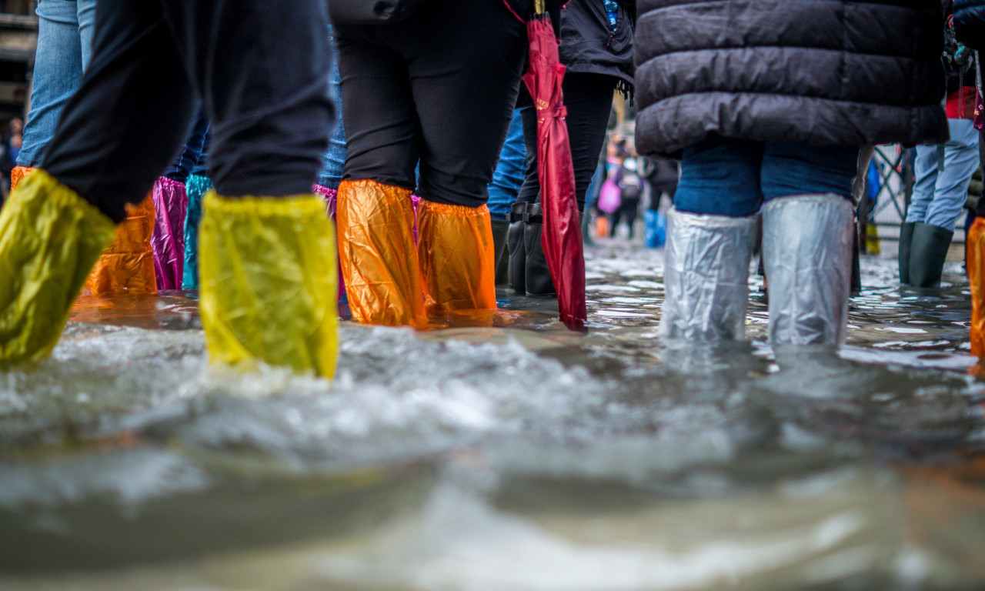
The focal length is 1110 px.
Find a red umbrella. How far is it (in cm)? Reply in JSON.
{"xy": [555, 175], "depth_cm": 245.6}
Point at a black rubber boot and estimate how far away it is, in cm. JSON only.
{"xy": [516, 250], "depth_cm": 338.3}
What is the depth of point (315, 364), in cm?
170.6
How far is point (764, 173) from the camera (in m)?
2.129
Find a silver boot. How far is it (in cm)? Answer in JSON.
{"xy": [808, 268], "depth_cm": 204.9}
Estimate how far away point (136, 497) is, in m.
1.355
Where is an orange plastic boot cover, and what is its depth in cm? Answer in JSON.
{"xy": [379, 253], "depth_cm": 237.2}
